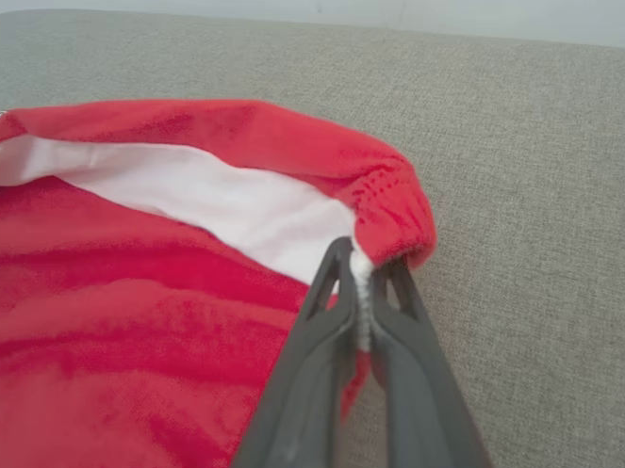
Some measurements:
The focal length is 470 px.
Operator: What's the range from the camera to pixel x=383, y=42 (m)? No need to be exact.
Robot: 0.31m
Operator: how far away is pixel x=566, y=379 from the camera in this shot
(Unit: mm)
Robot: 143mm
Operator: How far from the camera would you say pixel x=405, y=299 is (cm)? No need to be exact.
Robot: 9cm
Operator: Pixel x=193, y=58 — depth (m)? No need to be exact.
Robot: 0.33m
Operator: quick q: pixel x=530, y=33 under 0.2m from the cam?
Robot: no
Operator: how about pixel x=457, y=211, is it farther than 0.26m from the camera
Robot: no
